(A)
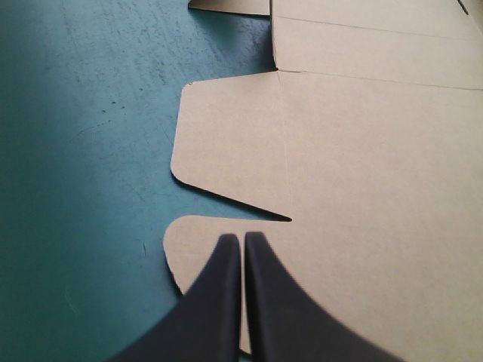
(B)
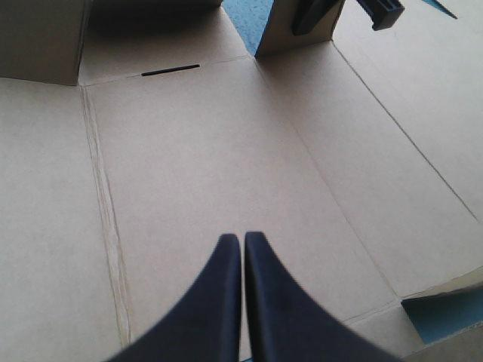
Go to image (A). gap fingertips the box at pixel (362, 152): 10 inches.
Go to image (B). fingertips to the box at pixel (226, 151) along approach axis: 8 inches.
